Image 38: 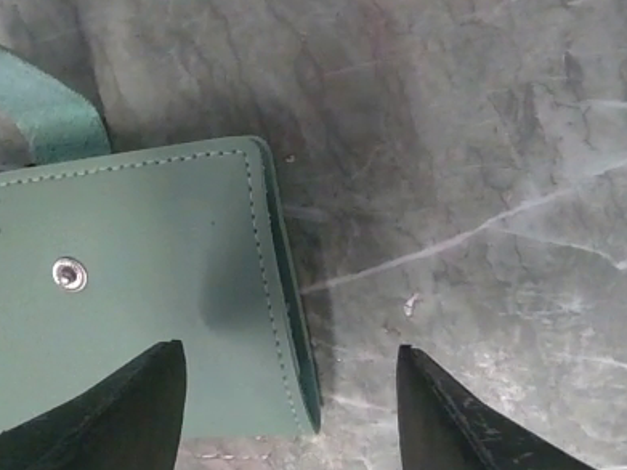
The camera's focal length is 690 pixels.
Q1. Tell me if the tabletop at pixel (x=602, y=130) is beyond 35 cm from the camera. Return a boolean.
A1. false

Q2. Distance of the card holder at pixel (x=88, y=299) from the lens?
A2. 16.9 cm

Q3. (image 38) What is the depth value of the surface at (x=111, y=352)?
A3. 17.2 cm

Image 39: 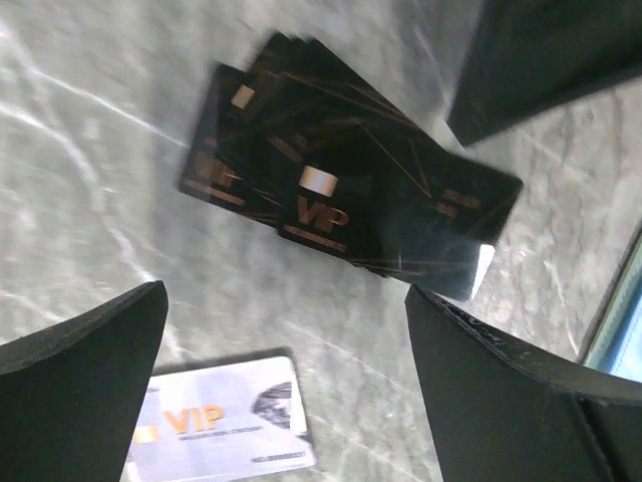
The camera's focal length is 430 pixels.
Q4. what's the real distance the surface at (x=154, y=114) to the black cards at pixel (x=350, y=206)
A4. 8.7 cm

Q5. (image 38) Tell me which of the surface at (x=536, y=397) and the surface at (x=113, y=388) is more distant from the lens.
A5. the surface at (x=536, y=397)

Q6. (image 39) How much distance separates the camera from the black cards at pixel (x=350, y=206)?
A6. 17.6 cm

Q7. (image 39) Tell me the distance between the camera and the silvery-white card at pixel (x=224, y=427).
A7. 19.5 cm

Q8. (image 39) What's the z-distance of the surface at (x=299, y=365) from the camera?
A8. 19.2 cm

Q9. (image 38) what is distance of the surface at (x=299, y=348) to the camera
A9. 17.0 cm

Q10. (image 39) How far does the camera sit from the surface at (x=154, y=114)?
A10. 17.2 cm

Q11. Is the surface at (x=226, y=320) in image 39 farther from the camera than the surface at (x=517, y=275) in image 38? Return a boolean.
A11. true

